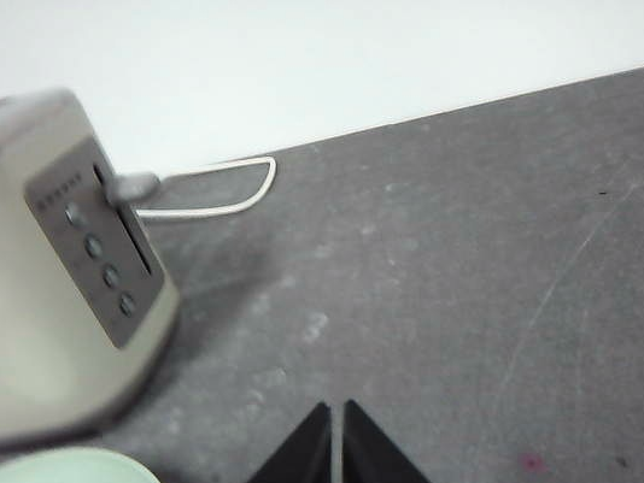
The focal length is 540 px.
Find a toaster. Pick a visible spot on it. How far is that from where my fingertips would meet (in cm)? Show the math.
Where the fingertips would meet: pixel (338, 417), depth ≈ 12.3 cm
Toaster: pixel (60, 300), depth ≈ 29.8 cm
Forward = object depth − fingertip depth = 29.8 − 12.3 = 17.5 cm
Right of the fingertips ≈ -15.0 cm
Down from the fingertips ≈ -2.2 cm
Distance = √(forward² + right² + down²) = √(17.5² + (-15.0)² + (-2.2)²) = 23.2 cm
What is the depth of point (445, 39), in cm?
64.0
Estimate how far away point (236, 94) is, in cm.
70.0
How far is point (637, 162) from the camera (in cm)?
45.2
